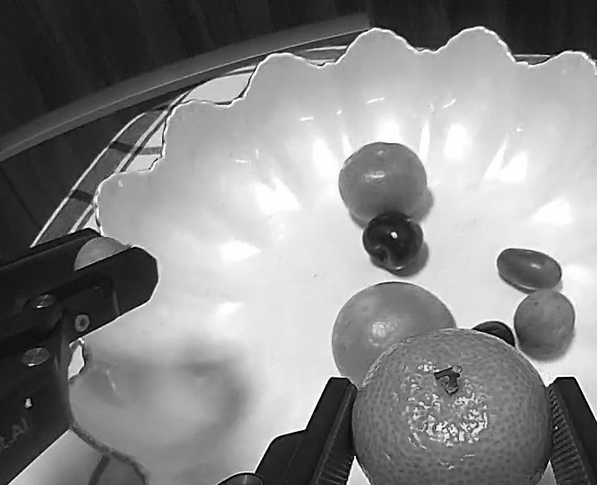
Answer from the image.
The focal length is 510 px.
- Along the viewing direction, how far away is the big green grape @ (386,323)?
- about 0.17 metres
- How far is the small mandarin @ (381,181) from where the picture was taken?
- about 0.25 metres
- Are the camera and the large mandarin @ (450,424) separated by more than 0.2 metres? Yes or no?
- no
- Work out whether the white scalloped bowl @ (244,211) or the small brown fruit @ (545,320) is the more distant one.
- the white scalloped bowl
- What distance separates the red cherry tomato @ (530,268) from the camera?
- about 0.21 metres
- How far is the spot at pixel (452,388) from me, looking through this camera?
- about 0.09 metres
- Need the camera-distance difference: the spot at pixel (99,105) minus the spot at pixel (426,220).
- about 0.39 metres
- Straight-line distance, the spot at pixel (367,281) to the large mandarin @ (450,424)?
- about 0.16 metres
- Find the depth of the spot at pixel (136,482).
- about 0.21 metres
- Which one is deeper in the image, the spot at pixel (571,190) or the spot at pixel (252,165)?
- the spot at pixel (252,165)
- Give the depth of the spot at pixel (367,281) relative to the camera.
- about 0.24 metres
